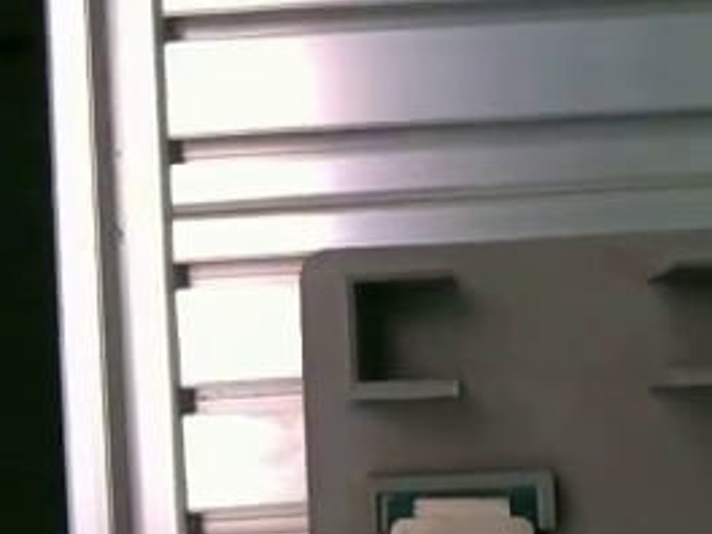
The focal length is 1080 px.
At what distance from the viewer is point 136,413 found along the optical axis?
0.345 meters

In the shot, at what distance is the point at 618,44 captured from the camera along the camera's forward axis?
0.346 metres

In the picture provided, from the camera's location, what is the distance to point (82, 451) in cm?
34.2

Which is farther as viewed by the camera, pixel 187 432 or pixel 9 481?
pixel 9 481

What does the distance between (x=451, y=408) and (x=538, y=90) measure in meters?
0.106

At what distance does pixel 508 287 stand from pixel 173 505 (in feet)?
0.415

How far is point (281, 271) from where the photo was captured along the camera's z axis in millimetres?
348

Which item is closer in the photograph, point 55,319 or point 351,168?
point 351,168

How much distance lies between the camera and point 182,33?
359 mm

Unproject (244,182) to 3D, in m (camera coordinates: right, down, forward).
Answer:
(-0.035, -0.027, 0.350)

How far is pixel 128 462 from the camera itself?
0.345 m

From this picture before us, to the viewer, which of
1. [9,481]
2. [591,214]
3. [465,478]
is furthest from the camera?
[9,481]

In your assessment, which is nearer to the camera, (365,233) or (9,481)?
(365,233)

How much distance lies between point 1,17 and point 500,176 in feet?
3.317

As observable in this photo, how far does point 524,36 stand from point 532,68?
0.011 metres

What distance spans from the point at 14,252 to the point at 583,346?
97.7cm

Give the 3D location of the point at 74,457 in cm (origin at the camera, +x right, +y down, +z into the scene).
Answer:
(-8.9, 6.1, 34.2)

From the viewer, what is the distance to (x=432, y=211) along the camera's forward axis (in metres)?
0.345

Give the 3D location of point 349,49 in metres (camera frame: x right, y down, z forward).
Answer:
(-0.002, -0.069, 0.352)

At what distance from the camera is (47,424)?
46.39 inches

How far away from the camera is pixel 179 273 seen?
0.351 meters

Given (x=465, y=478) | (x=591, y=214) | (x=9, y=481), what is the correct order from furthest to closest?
(x=9, y=481), (x=591, y=214), (x=465, y=478)

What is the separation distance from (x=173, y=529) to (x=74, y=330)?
7.1 centimetres
